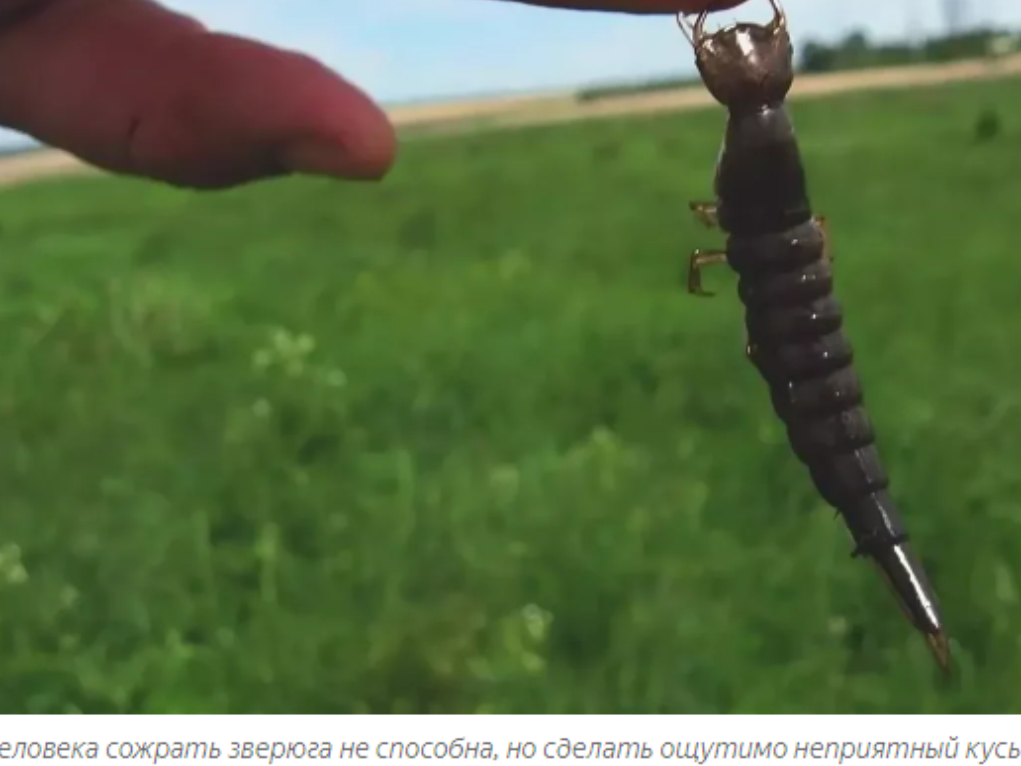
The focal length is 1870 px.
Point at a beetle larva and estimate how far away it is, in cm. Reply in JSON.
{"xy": [800, 299], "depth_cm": 16.0}
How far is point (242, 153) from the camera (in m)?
0.23
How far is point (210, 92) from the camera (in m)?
0.22
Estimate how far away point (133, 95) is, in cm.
23.5
